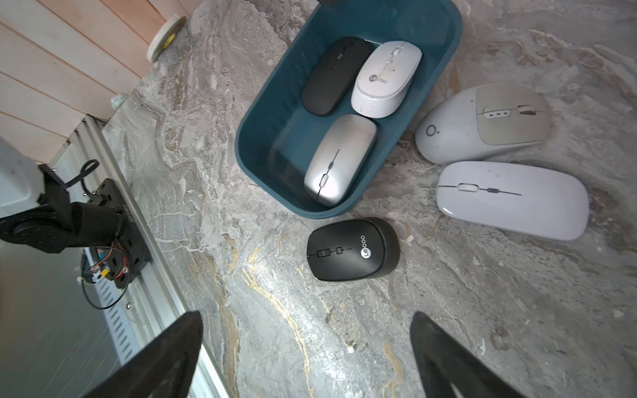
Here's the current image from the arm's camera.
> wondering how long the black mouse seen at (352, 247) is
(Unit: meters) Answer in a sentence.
It's 0.098 m long.
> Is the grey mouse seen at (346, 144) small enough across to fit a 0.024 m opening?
No
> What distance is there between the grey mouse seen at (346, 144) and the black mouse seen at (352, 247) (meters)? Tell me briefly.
Close to 0.111 m.
